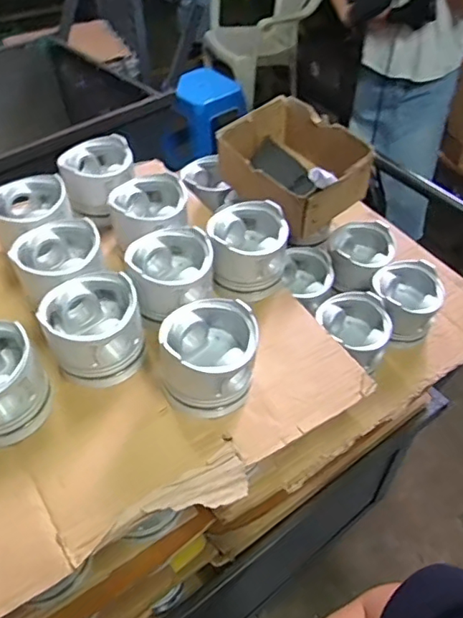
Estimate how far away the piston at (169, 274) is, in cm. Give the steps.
Opposite edges: (161, 229), (161, 322)
Physical span ≈ 11.6 cm
Span in the image = 322 - 229 = 93 px
Focal length ≈ 530 px
Depth = focal length * physical span / span in the image = 530 * 11.6 / 93 = 66.1 cm
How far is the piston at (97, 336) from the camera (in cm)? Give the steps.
Opposite edges: (94, 272), (93, 387)
Physical span ≈ 13.2 cm
Span in the image = sqrt((94 - 93)^2 + (387 - 272)^2) = 115 px
Depth = focal length * physical span / span in the image = 530 * 13.2 / 115 = 60.8 cm
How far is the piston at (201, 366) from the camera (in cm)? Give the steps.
Opposite edges: (207, 299), (207, 418)
Physical span ≈ 13.3 cm
Span in the image = 418 - 299 = 119 px
Depth = focal length * physical span / span in the image = 530 * 13.3 / 119 = 59.2 cm
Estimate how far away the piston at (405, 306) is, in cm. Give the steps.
Opposite edges: (409, 260), (409, 343)
Physical span ≈ 12.5 cm
Span in the image = 343 - 260 = 83 px
Depth = focal length * physical span / span in the image = 530 * 12.5 / 83 = 79.8 cm
